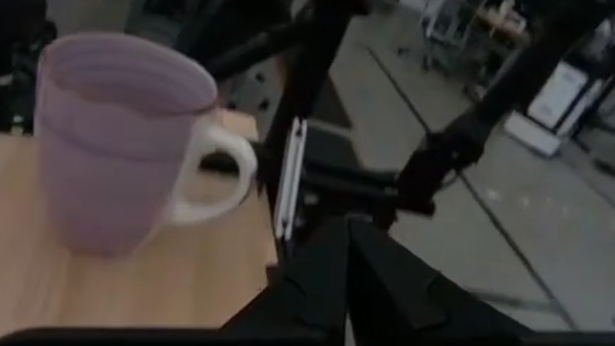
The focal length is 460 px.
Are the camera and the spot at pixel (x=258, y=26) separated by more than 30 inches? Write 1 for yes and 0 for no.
0

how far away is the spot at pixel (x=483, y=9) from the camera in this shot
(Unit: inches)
Depth: 170.2 inches.

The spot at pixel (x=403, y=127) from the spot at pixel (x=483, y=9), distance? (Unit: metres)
It comes to 1.876 metres.

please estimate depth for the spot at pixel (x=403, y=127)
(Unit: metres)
Close to 3.298 metres.

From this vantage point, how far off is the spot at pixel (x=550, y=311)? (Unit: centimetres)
The camera is 204.0 centimetres from the spot at pixel (x=550, y=311).

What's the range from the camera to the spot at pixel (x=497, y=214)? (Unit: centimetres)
It's 264.3 centimetres away.

